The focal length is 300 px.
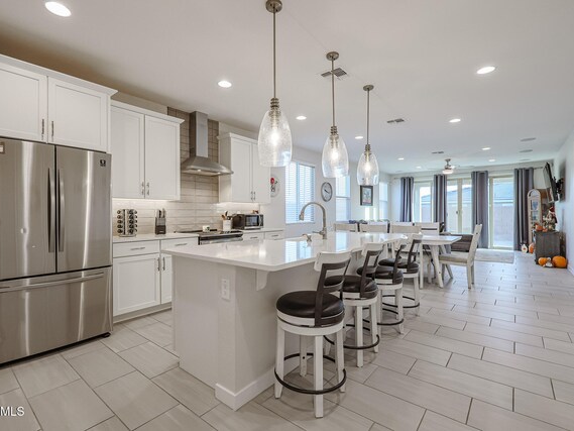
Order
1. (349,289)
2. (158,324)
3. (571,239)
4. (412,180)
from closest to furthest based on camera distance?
(349,289) → (158,324) → (571,239) → (412,180)

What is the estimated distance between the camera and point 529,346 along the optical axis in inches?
108

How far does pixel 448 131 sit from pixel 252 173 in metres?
3.82

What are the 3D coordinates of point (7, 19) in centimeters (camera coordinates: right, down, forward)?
(-222, -155, 225)

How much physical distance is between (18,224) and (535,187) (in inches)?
474

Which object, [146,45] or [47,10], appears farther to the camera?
[146,45]

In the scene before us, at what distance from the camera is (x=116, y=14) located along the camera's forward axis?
223 centimetres

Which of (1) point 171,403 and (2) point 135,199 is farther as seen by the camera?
(2) point 135,199

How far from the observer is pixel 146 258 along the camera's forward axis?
3.34 meters

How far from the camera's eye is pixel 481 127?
5475 millimetres

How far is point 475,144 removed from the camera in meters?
6.85

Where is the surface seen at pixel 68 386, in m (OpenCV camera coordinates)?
(-1.55, 1.20, 2.01)

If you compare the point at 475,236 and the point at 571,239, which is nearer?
the point at 475,236

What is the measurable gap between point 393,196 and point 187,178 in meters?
9.43

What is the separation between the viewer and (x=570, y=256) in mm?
6175

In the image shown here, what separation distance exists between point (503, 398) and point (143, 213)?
4.06 meters

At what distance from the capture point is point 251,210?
18.3 ft

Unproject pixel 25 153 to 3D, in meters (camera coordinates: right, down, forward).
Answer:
(-2.14, -0.50, 2.32)

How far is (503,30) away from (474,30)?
0.24 metres

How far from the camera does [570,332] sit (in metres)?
3.08

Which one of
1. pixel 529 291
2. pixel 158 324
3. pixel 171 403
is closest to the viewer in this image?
pixel 171 403

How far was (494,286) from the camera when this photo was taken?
4.97 meters

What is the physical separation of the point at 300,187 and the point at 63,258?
5.02 meters
